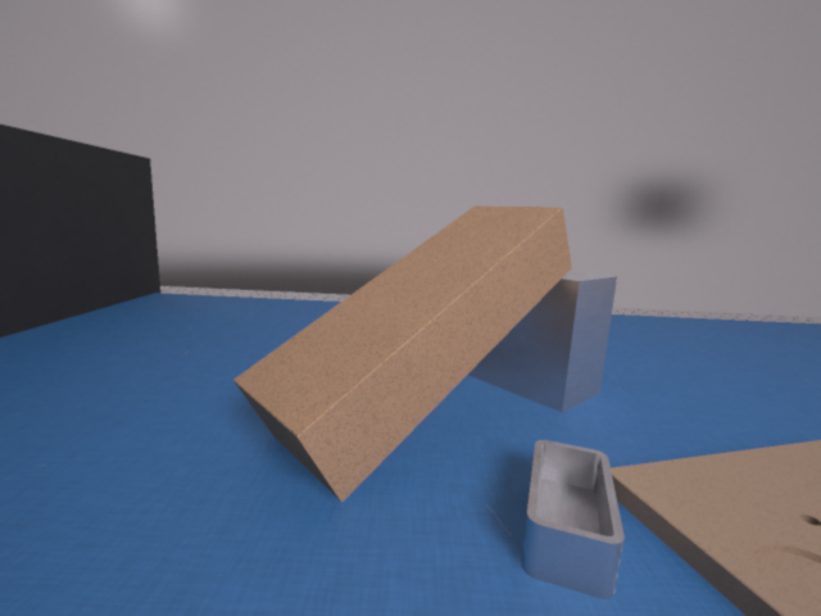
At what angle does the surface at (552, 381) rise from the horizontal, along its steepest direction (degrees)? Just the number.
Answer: 90
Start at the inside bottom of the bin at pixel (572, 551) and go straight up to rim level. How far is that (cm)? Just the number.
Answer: 2.0
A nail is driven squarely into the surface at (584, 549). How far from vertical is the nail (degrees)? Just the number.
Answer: 90
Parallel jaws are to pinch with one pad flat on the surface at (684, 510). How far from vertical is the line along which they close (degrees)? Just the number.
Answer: 0
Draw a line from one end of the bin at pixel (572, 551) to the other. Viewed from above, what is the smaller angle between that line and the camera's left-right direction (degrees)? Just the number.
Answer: 71
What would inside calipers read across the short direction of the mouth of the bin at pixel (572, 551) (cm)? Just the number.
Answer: 2.8
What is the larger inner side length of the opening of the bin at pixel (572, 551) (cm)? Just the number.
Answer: 6.1
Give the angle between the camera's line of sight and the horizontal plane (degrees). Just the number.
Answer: 12
